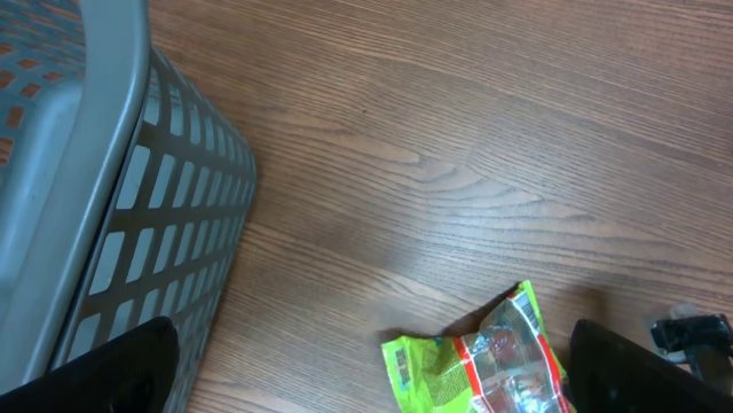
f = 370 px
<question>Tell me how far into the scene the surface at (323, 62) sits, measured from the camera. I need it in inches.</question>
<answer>15.4 in.</answer>
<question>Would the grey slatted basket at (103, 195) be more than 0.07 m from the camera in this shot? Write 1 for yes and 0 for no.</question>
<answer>1</answer>
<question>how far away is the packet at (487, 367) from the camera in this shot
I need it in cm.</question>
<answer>33.8 cm.</answer>
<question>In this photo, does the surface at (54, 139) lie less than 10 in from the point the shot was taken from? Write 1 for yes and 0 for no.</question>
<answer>0</answer>
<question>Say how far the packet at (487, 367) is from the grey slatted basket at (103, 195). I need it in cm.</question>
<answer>33.2 cm.</answer>
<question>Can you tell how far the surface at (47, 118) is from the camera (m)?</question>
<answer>0.363 m.</answer>
